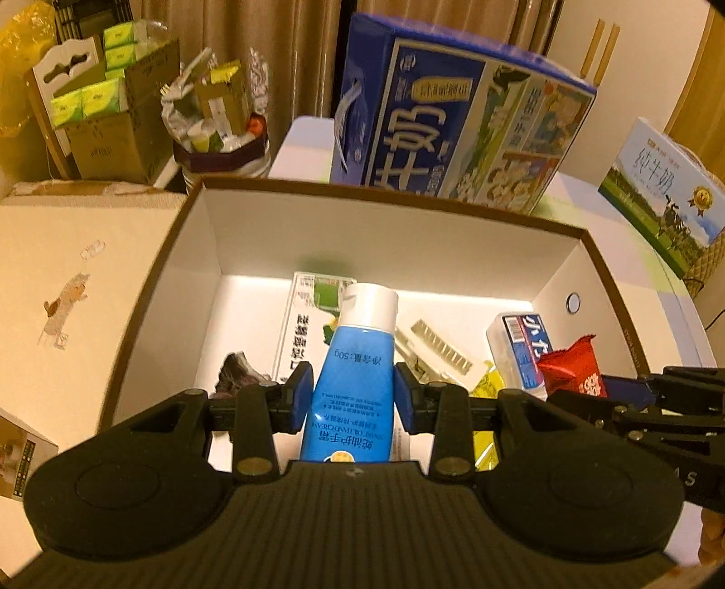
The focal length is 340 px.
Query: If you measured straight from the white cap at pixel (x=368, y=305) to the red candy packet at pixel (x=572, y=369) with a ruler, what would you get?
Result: 120mm
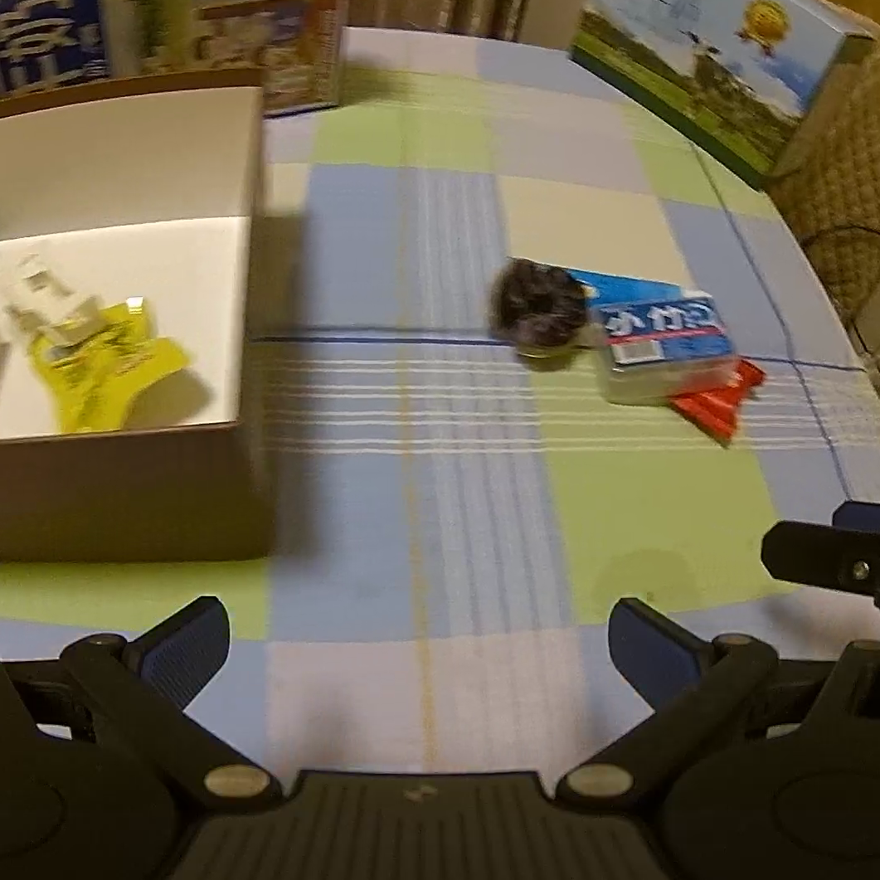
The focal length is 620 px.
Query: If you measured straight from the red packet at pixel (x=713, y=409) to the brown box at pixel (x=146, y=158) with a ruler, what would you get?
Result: 389mm
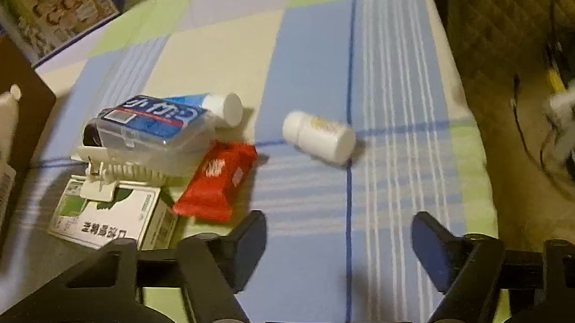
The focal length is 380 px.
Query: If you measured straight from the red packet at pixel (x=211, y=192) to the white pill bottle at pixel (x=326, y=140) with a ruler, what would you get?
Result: 87mm
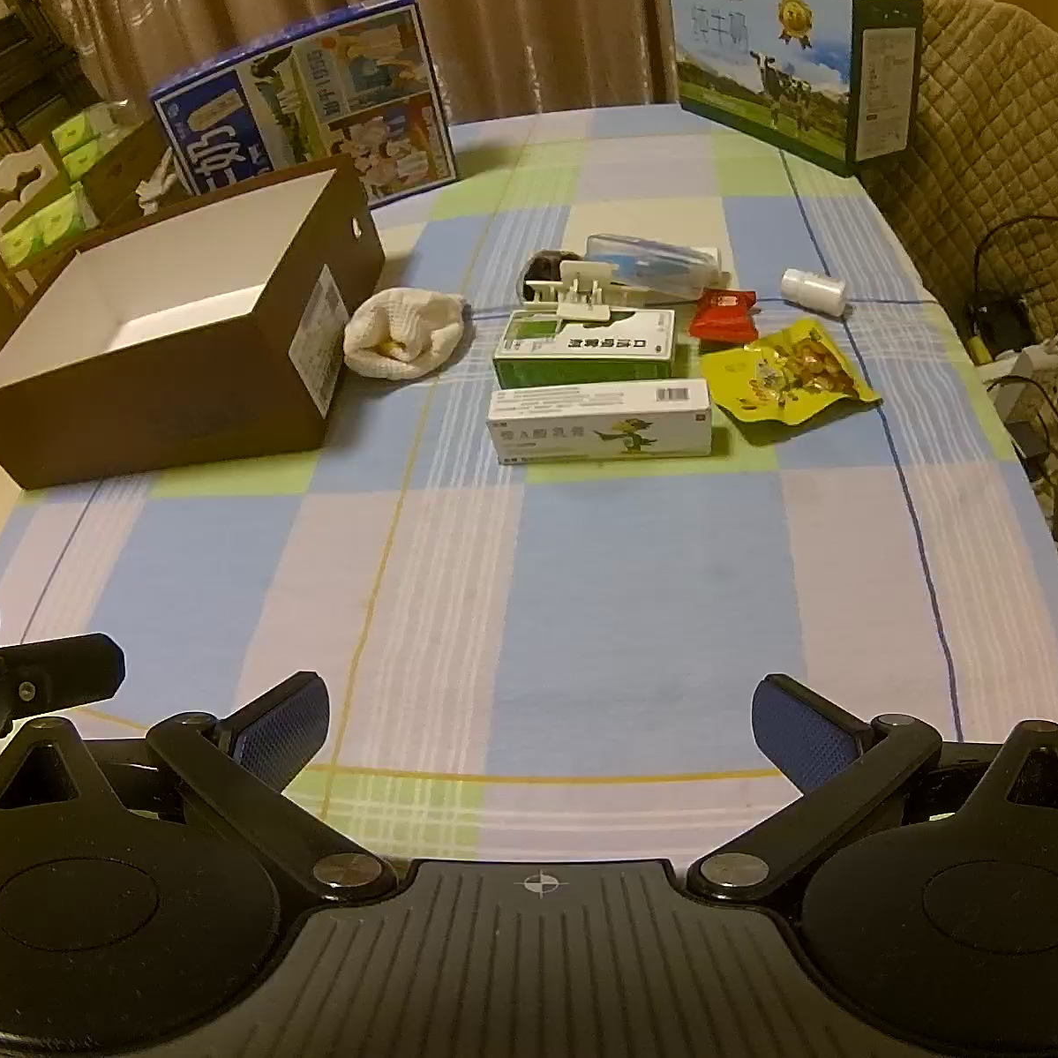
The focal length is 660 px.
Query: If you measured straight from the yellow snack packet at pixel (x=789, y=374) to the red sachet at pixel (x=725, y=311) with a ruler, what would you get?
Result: 72mm
